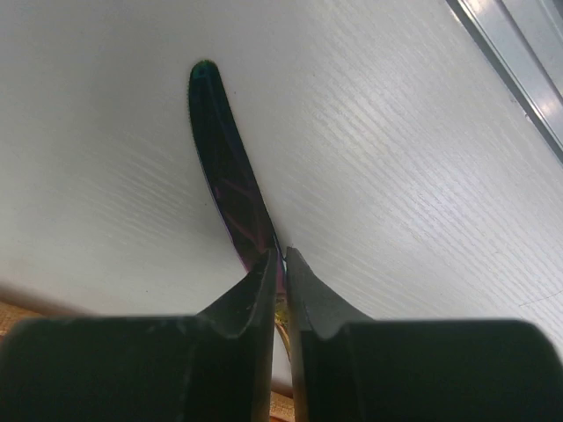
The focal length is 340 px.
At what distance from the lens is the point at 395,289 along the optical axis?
17.4cm

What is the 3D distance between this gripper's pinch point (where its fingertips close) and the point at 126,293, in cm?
7.6

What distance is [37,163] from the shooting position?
0.121 m

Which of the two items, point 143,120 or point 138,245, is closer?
point 143,120

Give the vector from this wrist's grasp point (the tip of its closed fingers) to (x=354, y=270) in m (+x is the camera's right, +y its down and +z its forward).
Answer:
(0.036, 0.008, 0.014)

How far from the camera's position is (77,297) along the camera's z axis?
6.35 inches

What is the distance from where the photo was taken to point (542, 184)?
14.1 cm

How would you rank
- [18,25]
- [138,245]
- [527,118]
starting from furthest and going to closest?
[138,245]
[527,118]
[18,25]

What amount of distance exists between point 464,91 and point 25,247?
0.181 metres

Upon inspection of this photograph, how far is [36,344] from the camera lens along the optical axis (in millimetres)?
32

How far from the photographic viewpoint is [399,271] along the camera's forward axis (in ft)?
0.545

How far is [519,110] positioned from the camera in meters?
0.122

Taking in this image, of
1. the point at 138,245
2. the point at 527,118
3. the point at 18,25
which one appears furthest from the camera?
the point at 138,245

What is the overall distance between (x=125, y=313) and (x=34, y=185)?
0.076 meters

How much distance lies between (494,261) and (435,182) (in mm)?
63

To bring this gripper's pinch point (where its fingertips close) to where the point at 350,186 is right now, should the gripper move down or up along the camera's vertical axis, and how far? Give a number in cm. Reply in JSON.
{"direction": "up", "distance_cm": 2.9}

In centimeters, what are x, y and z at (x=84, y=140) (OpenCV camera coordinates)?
(-6.9, -2.6, 11.8)

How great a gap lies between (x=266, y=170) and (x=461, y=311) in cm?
14.0

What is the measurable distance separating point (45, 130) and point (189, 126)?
0.049 metres

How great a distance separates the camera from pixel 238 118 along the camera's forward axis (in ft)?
0.383

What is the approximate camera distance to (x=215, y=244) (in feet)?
0.487

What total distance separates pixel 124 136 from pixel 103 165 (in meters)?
0.015

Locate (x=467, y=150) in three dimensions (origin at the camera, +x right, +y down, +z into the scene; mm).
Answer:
(70, -25, 130)

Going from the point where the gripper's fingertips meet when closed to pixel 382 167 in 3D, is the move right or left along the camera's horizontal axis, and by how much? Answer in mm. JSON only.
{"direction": "right", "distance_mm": 40}

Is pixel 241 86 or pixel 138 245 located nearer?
pixel 241 86

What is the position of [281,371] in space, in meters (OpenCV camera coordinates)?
(0.000, 0.096, 0.210)
